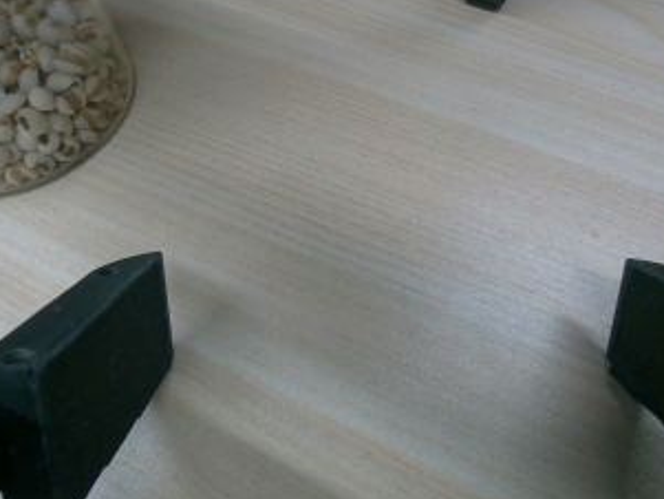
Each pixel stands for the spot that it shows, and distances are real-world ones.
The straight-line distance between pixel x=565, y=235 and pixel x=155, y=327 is 4 inches.
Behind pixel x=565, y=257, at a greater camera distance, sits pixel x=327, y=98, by 1 inch.
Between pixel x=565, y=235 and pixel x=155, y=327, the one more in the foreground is pixel x=155, y=327.
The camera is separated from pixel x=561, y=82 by 5 inches.
